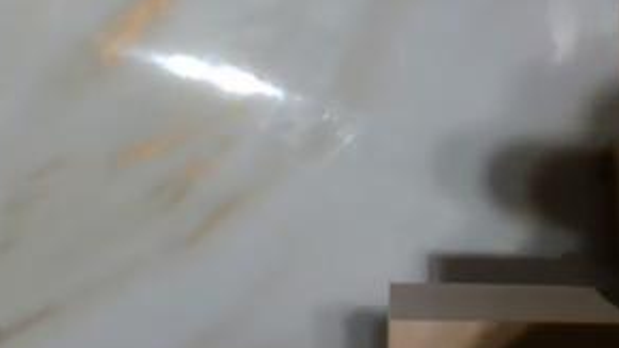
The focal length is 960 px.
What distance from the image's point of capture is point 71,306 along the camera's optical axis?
36.1 cm

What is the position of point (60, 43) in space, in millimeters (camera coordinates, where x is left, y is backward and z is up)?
(90, -354, 47)

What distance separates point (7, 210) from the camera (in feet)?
1.178

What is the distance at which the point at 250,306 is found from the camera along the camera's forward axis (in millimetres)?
358

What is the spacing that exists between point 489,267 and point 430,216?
2.9 cm

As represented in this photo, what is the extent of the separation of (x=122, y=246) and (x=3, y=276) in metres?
0.046

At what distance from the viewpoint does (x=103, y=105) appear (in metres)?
0.354

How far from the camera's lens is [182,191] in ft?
1.167

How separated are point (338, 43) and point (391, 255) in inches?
3.14

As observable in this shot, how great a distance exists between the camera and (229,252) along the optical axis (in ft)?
1.170

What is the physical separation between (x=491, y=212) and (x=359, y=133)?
0.057 metres

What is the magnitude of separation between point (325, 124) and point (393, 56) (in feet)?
0.115

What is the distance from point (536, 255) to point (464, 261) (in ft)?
0.087

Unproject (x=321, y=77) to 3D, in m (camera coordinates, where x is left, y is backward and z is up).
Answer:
(-0.004, -0.351, 0.035)

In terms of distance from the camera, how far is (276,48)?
1.150 feet

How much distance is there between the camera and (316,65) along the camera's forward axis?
13.79 inches

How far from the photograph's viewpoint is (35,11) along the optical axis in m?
0.353

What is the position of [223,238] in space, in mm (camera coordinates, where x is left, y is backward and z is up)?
(32, -356, -24)
